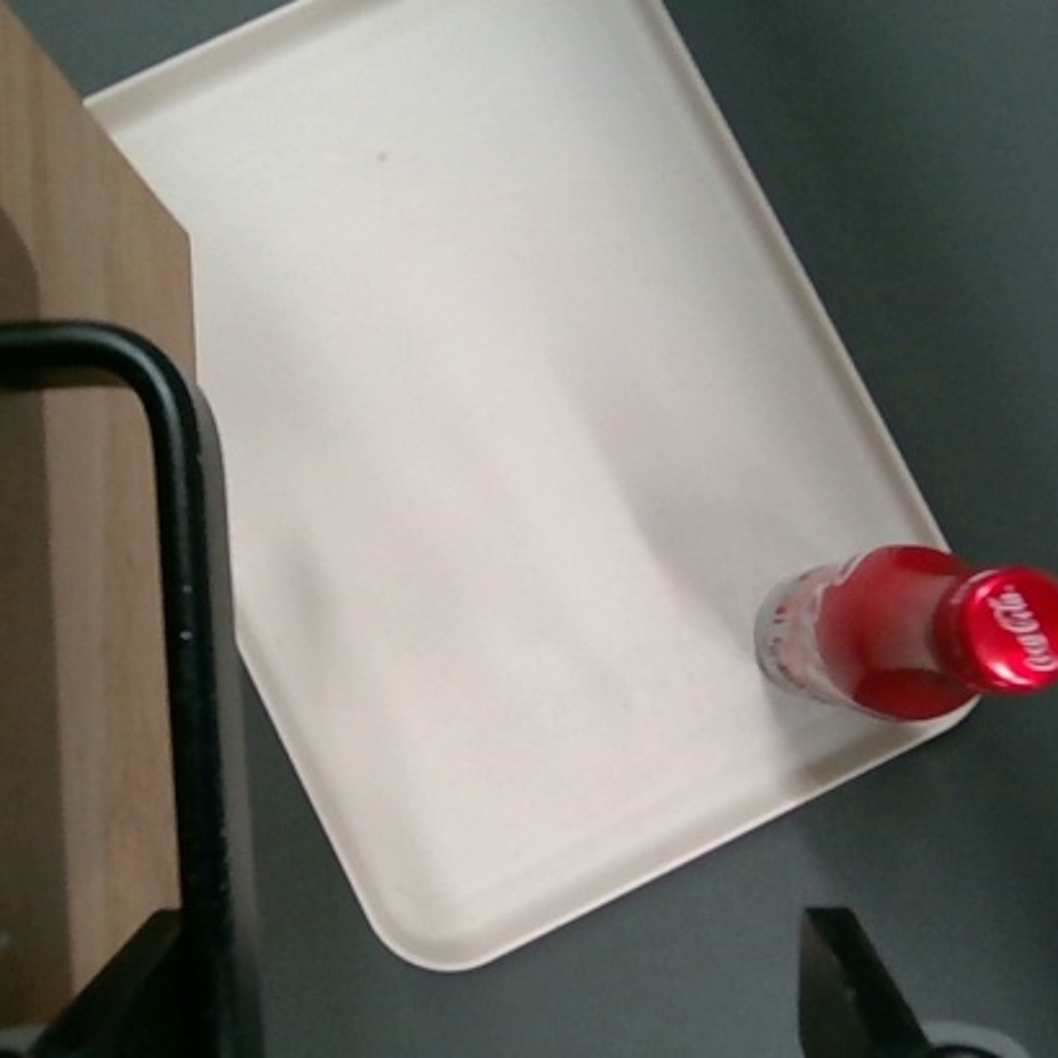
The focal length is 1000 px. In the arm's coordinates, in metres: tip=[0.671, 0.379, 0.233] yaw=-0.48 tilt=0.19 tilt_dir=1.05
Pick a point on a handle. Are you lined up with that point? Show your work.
Handle: at (187, 612)
Spot straight below the gripper: (535, 756)
Offset right in the picture ≈ -0.041 m
Offset up in the picture ≈ 0.049 m
Picture right, in the arm's axes = (cos(yaw), sin(yaw)) = (cos(-0.48), sin(-0.48)) = (0.887, -0.462)
Picture up, in the arm's axes = (-sin(yaw), cos(yaw)) = (0.462, 0.887)
Move = offset right · picture right + offset up · picture up = -0.041 · (0.887, -0.462) + 0.049 · (0.462, 0.887) = (-0.014, 0.062) m
Target = tip + move = (0.671, 0.379) + (-0.014, 0.062) = (0.657, 0.441) m
Length of the move = √((-0.014)² + 0.062²) = 0.064 m
Lined up (within 0.02 m)? 0.064 ≥ 0.02, so no
